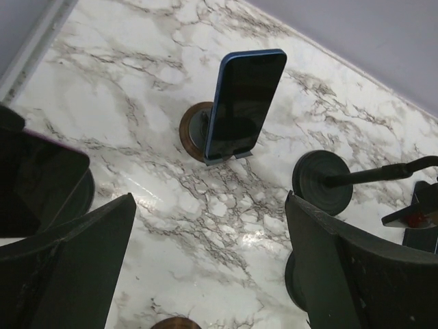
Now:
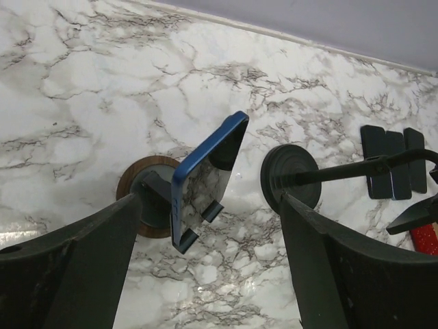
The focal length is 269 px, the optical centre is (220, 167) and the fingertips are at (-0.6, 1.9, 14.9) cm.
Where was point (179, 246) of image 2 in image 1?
[207, 159]
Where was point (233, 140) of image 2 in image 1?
[263, 60]
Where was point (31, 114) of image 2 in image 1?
[159, 45]
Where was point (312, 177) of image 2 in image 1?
[340, 180]
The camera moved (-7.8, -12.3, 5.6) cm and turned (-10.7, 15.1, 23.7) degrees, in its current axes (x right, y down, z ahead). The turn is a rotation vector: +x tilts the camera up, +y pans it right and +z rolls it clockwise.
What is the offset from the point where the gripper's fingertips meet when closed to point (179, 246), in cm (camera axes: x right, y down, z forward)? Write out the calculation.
In image 1: (207, 159)
Lens distortion: small
Corrected for the turn = (207, 159) rotated by (10.7, -15.1, -23.7) degrees = (121, 129)
Parallax in y = 129 - 246 = -117 px
Pixels from centre = 129 - 167 = -38 px
Depth = (focal length · move down - pixels from centre · move ahead) / parallax = (269 · (-12.3) - (-38) · 5.6) / (-117) = (-3308.7 - (-212.8)) / (-117) = -3095.9 / (-117) = 26.5 cm
Right of the camera = (x - centre x) · depth / focal length = (179 - 220) · 26.5 / 269 = -4.0 cm
Down from the camera = (y - centre y) · depth / focal length = (246 - 167) · 26.5 / 269 = 7.8 cm
Offset = (right, down, depth) - fingertips = (-4.0, 7.8, 26.5) - (-0.6, 1.9, 14.9) = (-3.4, 5.9, 11.6) cm
Would closing now pinch that exact spot? no
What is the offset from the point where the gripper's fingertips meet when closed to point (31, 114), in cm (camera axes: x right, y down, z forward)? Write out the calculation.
In image 1: (159, 45)
Lens distortion: small
Corrected for the turn = (159, 45) rotated by (10.7, -15.1, -23.7) degrees = (-2, 19)
Parallax in y = 19 - 114 = -95 px
Pixels from centre = 19 - 167 = -148 px
Depth = (focal length · move down - pixels from centre · move ahead) / parallax = (269 · (-12.3) - (-148) · 5.6) / (-95) = (-3308.7 - (-828.8)) / (-95) = -2479.9 / (-95) = 26.1 cm
Right of the camera ≈ -18.6 cm
Down from the camera ≈ -5.3 cm
Offset = (right, down, depth) - fingertips = (-18.6, -5.3, 26.1) - (-0.6, 1.9, 14.9) = (-18.0, -7.2, 11.2) cm
Would closing now pinch that exact spot? no
